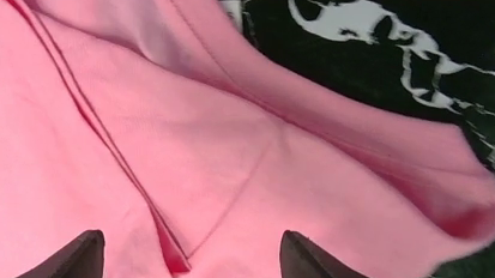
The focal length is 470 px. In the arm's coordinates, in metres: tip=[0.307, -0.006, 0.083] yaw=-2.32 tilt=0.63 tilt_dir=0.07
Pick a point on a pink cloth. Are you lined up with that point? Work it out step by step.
Pink cloth: pixel (73, 89)
Spot straight below the gripper: (263, 164)
Error right in the image ≈ -0.100 m
Error up in the image ≈ 0.022 m
Image right, in the arm's axes = (cos(yaw), sin(yaw)) = (cos(-2.32), sin(-2.32)) = (-0.681, -0.732)
Image up, in the arm's axes = (-sin(yaw), cos(yaw)) = (0.732, -0.681)
Move = error right × image right + error up × image up = -0.100 × (-0.681, -0.732) + 0.022 × (0.732, -0.681) = (0.084, 0.058) m
New position = tip + move = (0.307, -0.006) + (0.084, 0.058) = (0.391, 0.052) m
Length of the move = √(0.084² + 0.058²) = 0.102 m
Lined up (within 0.02 m)? 0.102 ≥ 0.02, so no
